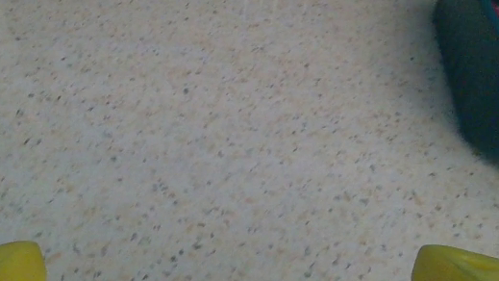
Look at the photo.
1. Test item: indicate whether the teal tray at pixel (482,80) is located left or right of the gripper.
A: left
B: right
B: right
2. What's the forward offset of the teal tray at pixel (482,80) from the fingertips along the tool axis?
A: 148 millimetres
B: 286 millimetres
A: 148 millimetres
